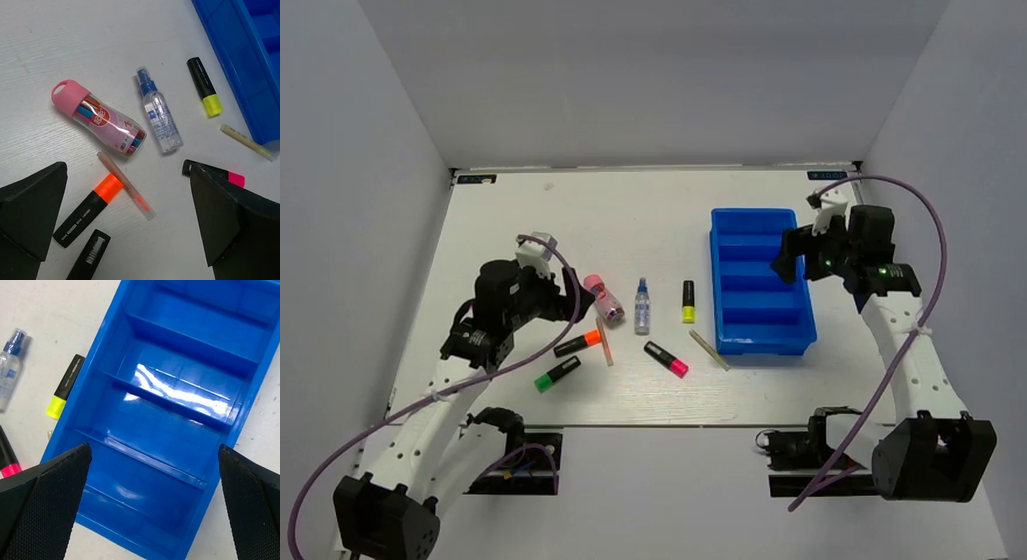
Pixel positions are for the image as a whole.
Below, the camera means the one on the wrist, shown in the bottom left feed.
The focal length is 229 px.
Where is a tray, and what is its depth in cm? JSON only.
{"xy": [254, 391], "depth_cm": 24.5}
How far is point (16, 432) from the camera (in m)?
0.368
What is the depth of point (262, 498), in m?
0.083
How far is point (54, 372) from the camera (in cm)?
36.6
